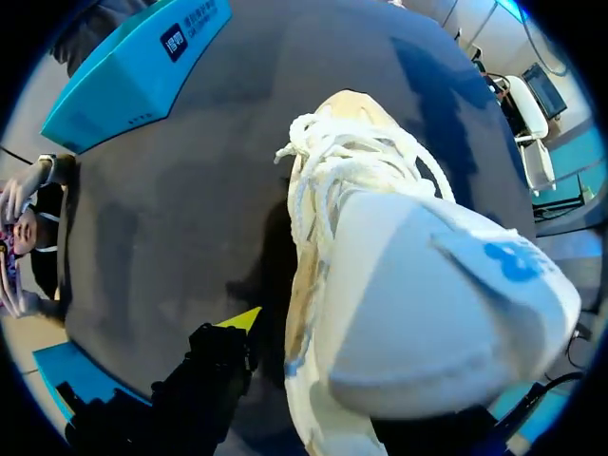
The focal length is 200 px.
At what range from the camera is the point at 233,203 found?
0.180 m

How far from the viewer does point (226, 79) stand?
201 mm

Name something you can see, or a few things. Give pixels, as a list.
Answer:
- shoe (417, 313)

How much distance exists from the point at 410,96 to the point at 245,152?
0.235 m

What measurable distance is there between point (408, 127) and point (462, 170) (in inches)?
3.58

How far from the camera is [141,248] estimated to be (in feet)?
0.568

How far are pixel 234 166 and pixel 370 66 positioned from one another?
24.4cm

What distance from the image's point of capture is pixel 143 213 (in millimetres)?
178

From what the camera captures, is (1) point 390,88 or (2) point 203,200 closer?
(2) point 203,200

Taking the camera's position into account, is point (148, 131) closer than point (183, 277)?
No

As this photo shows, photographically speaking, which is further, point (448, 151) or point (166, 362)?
point (448, 151)

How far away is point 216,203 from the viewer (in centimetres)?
18.0

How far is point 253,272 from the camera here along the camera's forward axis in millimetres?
173

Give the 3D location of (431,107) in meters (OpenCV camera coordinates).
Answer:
(0.184, -0.177, 0.200)

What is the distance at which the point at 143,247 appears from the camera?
0.568ft

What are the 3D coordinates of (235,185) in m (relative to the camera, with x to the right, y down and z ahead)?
(-0.064, -0.045, 0.182)

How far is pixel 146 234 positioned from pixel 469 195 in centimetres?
38.7

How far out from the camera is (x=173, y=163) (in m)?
0.185
